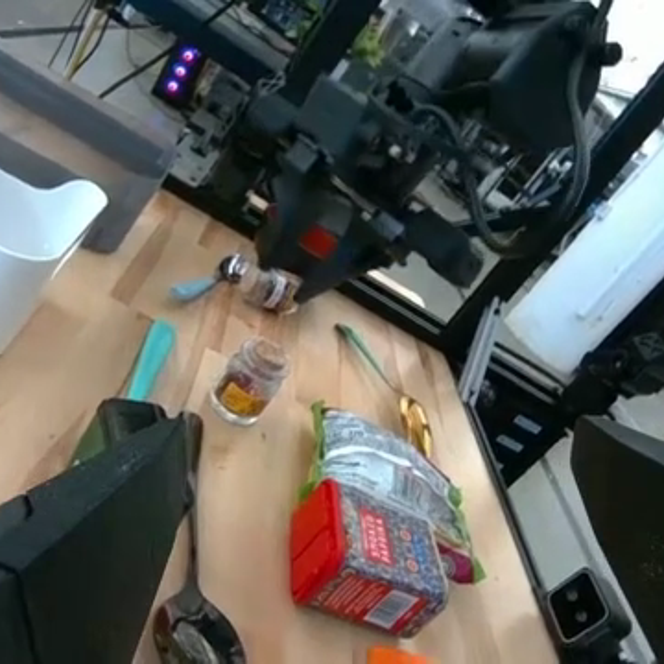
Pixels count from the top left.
> Relative to my gripper, is the jar located at (251,380) on the left or the right?
left
> How far should the end effector advance along its axis to be level with the jar located at (251,380)? Measure in metres.
0.291
